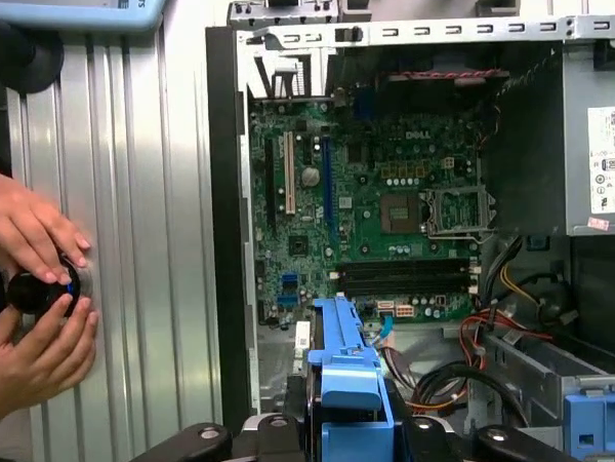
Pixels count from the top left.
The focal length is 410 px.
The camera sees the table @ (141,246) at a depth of 46.0 centimeters.
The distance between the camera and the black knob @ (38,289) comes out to 41.5 centimeters.
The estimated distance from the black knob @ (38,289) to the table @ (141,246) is 10.8 centimeters.
